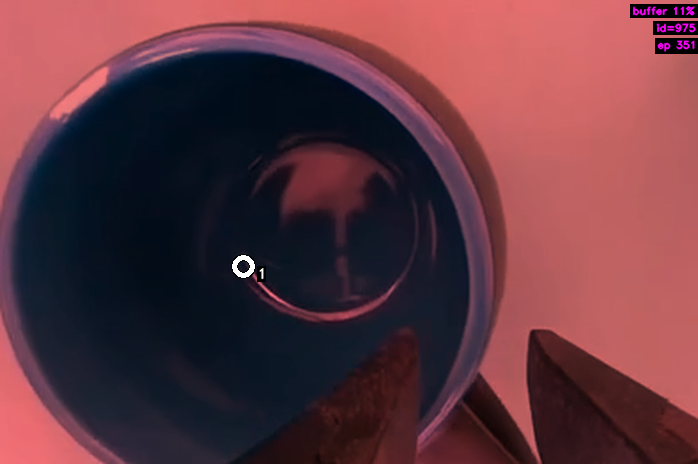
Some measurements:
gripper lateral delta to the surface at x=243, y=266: left by 6 cm
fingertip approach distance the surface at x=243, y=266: 5 cm
